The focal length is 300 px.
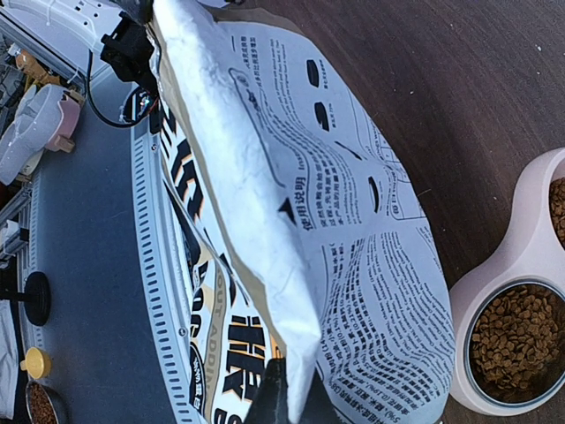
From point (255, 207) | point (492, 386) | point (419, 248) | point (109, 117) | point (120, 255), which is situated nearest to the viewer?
point (255, 207)

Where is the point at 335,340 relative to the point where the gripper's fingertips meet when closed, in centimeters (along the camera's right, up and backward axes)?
(1.6, 0.6, -1.1)

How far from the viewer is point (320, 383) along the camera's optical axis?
0.073m

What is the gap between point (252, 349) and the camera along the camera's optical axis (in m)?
0.120

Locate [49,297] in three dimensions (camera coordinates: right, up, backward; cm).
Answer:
(-45.7, -16.8, -43.5)

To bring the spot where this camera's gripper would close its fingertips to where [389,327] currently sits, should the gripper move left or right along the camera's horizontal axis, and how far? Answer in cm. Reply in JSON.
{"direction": "right", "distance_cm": 4.3}

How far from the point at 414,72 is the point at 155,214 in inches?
15.65

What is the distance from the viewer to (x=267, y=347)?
111 mm

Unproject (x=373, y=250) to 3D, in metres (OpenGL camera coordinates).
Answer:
(0.039, -0.018, -0.131)

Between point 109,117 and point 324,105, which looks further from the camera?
point 109,117

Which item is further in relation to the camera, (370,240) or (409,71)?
(409,71)

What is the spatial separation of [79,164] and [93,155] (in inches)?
1.74

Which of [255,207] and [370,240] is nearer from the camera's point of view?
[255,207]

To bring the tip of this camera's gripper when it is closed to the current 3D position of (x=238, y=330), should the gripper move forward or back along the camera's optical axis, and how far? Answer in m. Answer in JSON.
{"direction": "forward", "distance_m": 0.040}

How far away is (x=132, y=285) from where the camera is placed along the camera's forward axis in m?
0.377

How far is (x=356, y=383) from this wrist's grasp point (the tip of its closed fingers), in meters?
0.025

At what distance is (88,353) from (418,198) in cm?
53.0

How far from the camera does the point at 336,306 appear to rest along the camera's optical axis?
106 mm

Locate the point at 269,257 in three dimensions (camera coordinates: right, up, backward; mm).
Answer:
(-4, -11, -69)

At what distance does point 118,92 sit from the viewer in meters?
0.512

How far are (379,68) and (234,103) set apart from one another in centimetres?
34.4

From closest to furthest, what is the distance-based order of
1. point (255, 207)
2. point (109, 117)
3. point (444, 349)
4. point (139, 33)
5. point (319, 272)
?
1. point (255, 207)
2. point (319, 272)
3. point (444, 349)
4. point (139, 33)
5. point (109, 117)

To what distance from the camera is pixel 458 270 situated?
0.873 ft

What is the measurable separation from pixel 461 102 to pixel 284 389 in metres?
0.365

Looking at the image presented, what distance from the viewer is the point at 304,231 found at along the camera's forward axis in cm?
9.3

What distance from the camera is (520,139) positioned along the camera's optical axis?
0.273 meters

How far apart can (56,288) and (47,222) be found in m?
0.152
